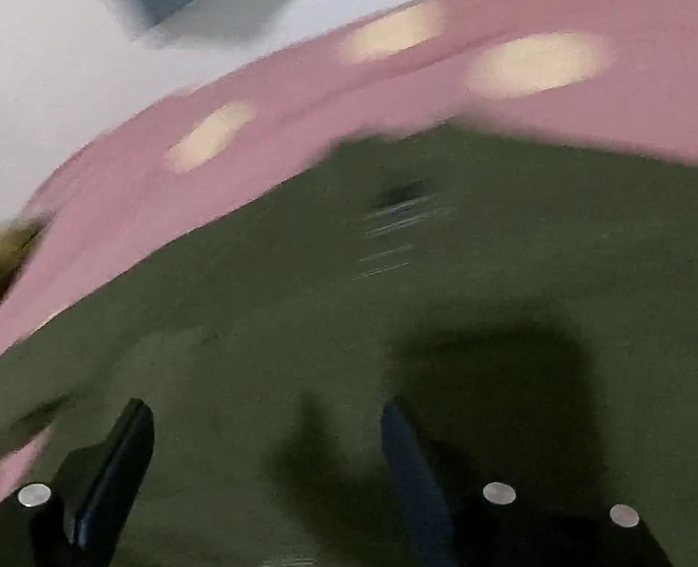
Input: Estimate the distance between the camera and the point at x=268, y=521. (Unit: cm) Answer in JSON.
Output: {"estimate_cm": 20.7}
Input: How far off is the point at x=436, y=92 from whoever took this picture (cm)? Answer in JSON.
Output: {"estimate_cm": 38.6}
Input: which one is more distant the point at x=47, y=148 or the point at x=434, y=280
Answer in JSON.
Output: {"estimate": "point at x=47, y=148"}
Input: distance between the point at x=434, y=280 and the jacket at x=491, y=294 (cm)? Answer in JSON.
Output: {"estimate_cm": 3.7}
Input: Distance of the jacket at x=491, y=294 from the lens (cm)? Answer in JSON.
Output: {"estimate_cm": 23.7}
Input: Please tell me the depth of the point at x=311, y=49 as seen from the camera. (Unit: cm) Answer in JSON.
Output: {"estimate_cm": 57.2}
